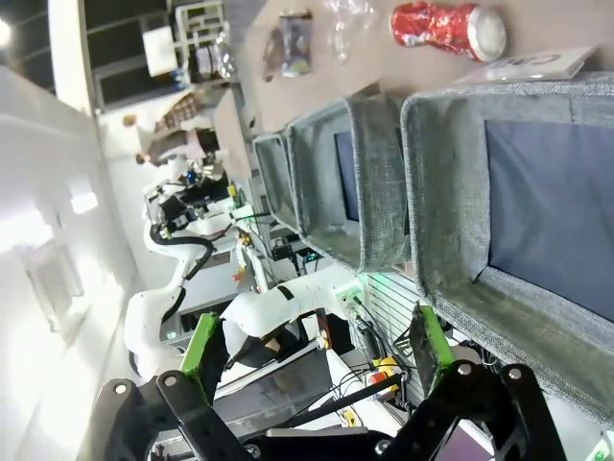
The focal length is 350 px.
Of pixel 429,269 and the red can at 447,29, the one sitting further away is pixel 429,269.
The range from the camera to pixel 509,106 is 25.9 cm.
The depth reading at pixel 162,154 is 469.9 cm.
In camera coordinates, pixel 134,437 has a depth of 8.5 cm.
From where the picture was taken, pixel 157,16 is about 441.0 cm away.
